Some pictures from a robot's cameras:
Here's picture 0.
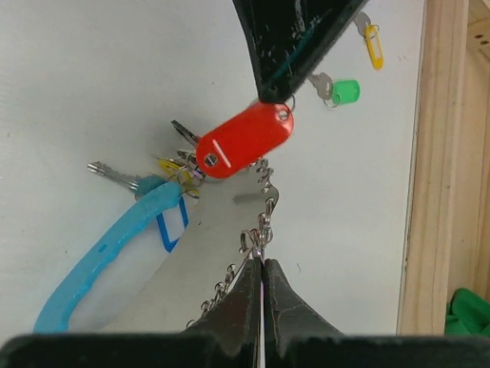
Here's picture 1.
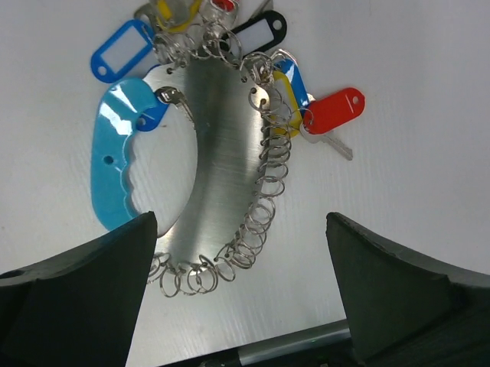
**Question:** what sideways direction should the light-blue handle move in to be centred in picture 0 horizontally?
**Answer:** right

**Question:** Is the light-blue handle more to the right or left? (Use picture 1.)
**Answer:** left

